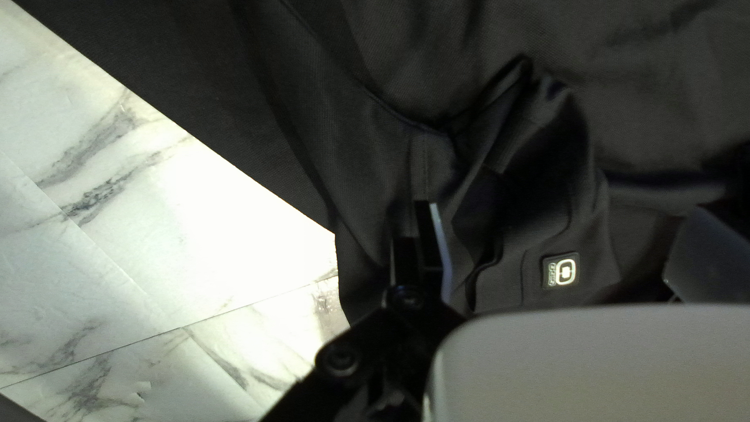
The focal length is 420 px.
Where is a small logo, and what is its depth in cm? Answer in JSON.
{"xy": [558, 265], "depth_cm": 24.3}
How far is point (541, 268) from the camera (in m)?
0.243
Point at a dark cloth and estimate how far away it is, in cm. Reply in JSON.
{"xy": [543, 113], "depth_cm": 19.2}
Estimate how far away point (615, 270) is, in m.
0.255
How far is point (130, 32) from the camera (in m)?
0.173
